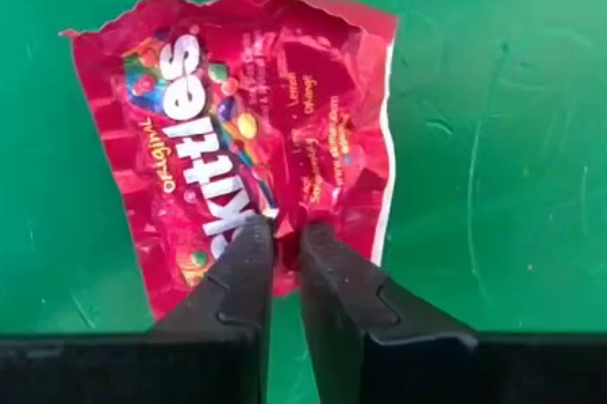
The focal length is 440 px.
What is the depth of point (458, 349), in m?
0.04
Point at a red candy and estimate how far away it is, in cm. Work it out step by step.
Location: (235, 81)
Edges: (110, 164), (384, 113)
Apparent size = sqrt((384 - 110)^2 + (164 - 113)^2) = 279 px
Physical size: about 5.9 cm
Distance = focal length * physical size / apparent size = 440 * 5.9 / 279 = 9.3 cm
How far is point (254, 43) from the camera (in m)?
0.09
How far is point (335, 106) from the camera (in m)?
0.09
